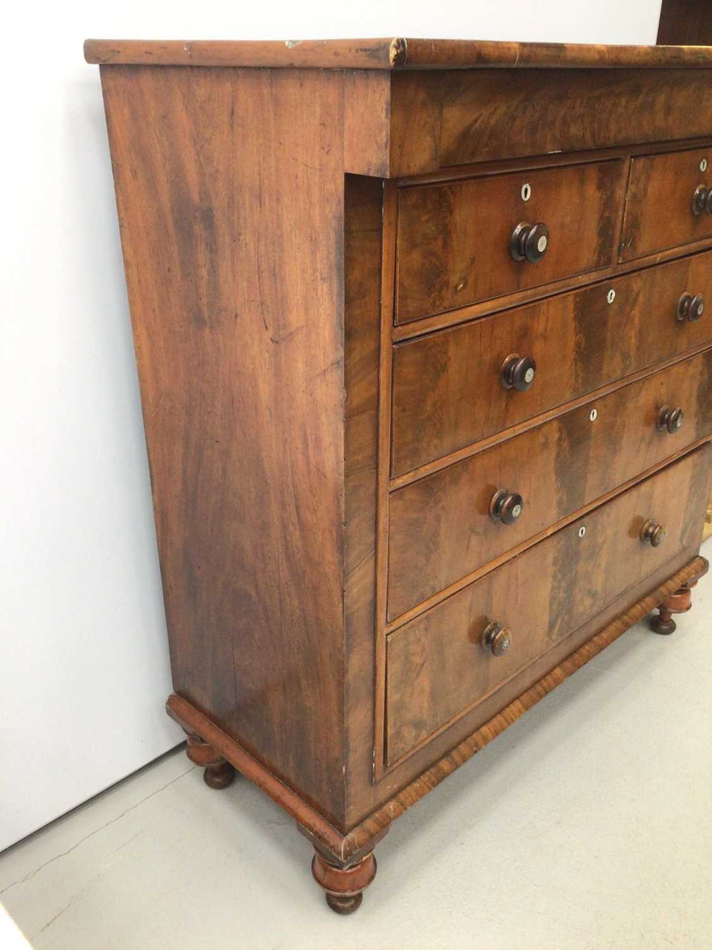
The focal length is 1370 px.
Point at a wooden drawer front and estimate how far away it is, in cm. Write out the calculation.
Pixel: (485, 227)
Opposite edges: (398, 265), (622, 197)
Apparent size = √((622 - 398)² + (265 - 197)²) = 234 px
Physical size ≈ 35.6 cm
Distance = focal length × physical size / apparent size = 1370 × 35.6 / 234 = 208.4 cm
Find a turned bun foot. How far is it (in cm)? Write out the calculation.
Pixel: (343, 881)
Opposite edges: (314, 880), (370, 881)
Apparent size = √((370 - 314)² + (881 - 880)²) = 56 px
Physical size ≈ 9.7 cm
Distance = focal length × physical size / apparent size = 1370 × 9.7 / 56 = 237.3 cm
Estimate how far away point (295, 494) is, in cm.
213.6
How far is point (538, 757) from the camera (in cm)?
279.3
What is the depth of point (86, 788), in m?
2.647
